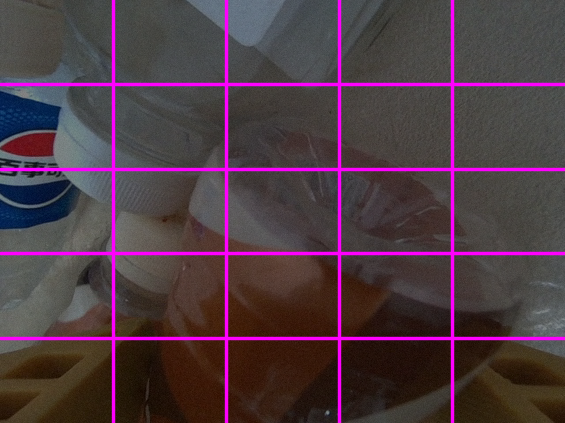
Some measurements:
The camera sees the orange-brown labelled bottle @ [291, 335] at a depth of 5.5 cm.
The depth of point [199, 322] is 6.3 cm.
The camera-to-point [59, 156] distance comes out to 8.5 cm.
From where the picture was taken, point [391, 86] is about 9.2 cm away.
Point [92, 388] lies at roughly 6.5 cm from the camera.
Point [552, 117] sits 8.0 cm from the camera.
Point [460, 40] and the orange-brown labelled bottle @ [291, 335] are 7.9 cm apart.
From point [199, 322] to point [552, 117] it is 9.1 cm.
